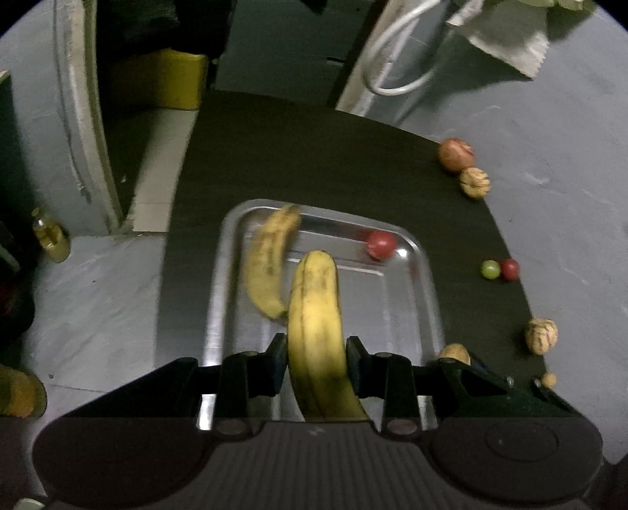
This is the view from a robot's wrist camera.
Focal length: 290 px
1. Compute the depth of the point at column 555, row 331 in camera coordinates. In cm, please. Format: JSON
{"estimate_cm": 28.4}
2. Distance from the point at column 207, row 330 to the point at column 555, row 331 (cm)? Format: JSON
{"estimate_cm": 40.9}
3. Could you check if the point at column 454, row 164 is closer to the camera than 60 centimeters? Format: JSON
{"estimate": true}
